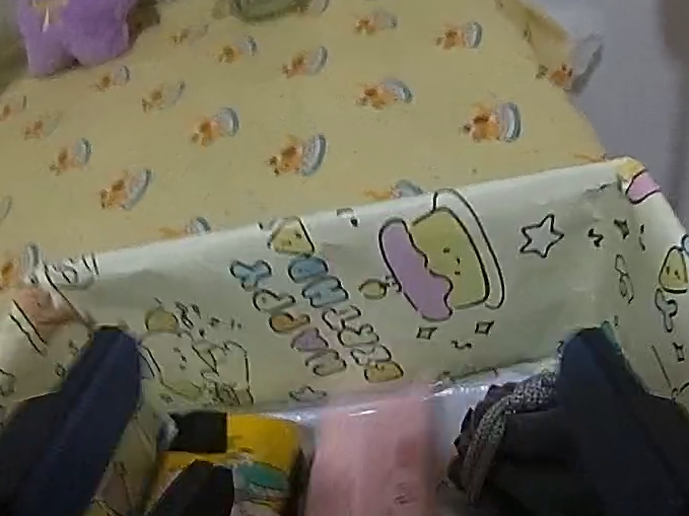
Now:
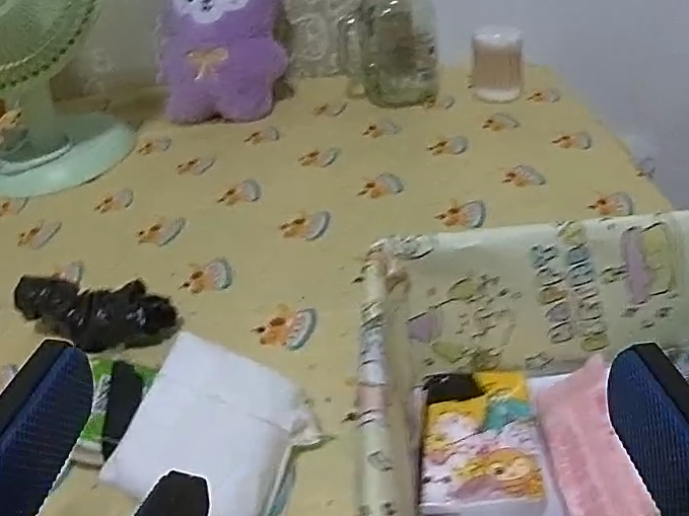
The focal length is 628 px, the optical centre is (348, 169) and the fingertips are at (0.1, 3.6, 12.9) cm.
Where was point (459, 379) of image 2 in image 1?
[208, 420]
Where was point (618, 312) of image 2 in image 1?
[407, 334]
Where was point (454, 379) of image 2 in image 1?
[202, 420]
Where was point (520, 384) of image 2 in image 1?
[276, 435]
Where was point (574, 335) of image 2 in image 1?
[347, 364]
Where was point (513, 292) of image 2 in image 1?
[228, 321]
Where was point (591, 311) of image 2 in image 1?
[360, 335]
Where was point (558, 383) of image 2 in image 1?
[353, 417]
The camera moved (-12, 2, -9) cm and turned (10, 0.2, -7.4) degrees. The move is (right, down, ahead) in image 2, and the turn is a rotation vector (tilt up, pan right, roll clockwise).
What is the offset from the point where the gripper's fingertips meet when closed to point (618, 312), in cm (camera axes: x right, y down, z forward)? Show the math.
Match in image 1: (407, 334)
Lens distortion: too large to triangulate
Estimated depth ≈ 27.5 cm
Right of the camera ≈ 12.9 cm
Down from the camera ≈ 6.8 cm
From the fingertips = (right, down, depth) - fingertips = (12.9, 6.8, 27.5) - (0.1, 3.6, 12.9) = (12.8, 3.2, 14.6) cm
Would closing now pinch that exact spot? no
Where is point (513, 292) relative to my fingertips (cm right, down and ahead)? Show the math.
Match in image 1: (228, 321)
Lens distortion: small
Corrected for the turn = (228, 321) rotated by (-10, -0.2, 7.4) degrees = (192, 425)
Parallax in x = 192 - 513 = -321 px
Pixels from centre = 192 - 348 = -156 px
Depth = (focal length × move right - pixels from centre × move ahead) / parallax = (628 × (-12) - (-156) × (-9)) / (-321) = (-7536 - 1404) / (-321) = -8940 / (-321) = 27.9 cm
Right of the camera ≈ 7.7 cm
Down from the camera ≈ 5.7 cm
From the fingertips = (right, down, depth) - fingertips = (7.7, 5.7, 27.9) - (0.1, 3.6, 12.9) = (7.6, 2.1, 15.0) cm
Would closing now pinch that exact spot? no
